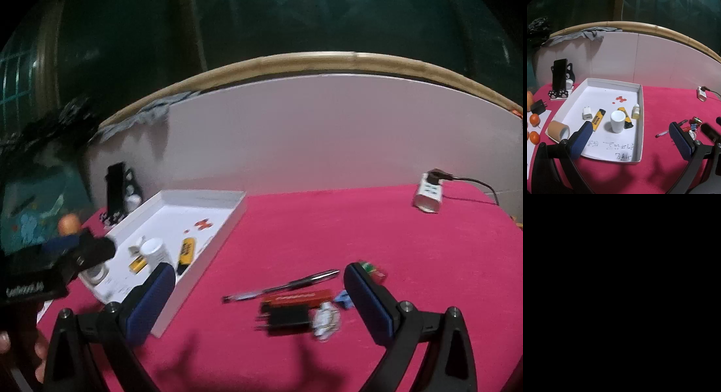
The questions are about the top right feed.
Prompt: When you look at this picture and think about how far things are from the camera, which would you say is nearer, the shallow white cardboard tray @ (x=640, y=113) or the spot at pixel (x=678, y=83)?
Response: shallow white cardboard tray @ (x=640, y=113)

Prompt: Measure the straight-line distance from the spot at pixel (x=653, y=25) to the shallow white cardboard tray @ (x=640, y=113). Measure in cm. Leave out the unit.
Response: 37.8

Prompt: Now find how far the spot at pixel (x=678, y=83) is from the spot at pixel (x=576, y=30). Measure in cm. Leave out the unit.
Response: 58.2

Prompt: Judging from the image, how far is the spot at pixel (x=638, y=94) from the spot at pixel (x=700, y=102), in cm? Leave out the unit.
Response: 35.2

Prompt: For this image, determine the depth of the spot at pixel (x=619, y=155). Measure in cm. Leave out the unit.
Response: 18.7

